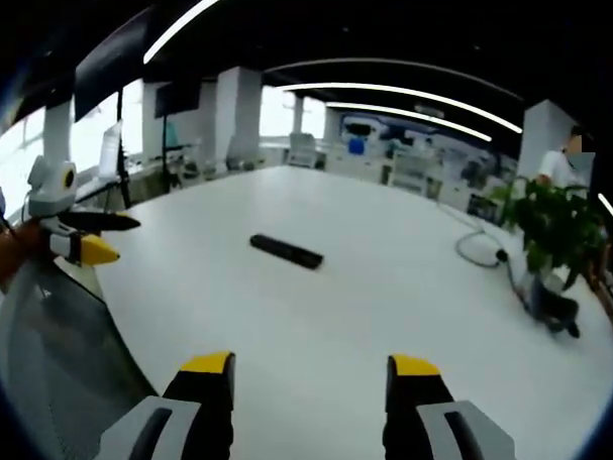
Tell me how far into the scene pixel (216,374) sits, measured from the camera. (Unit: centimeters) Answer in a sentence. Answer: From the viewpoint of this photo, pixel (216,374) is 7.4 centimeters away.
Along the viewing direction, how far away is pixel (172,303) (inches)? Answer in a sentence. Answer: The camera sees pixel (172,303) at a depth of 10.0 inches.
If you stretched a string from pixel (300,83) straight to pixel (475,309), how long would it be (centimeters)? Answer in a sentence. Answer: Between pixel (300,83) and pixel (475,309), the distance is 512.3 centimeters.
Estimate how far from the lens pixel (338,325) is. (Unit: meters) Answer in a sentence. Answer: From the viewpoint of this photo, pixel (338,325) is 0.255 meters away.
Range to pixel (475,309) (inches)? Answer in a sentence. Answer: The range from the camera to pixel (475,309) is 11.2 inches.
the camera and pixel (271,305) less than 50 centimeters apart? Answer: Yes
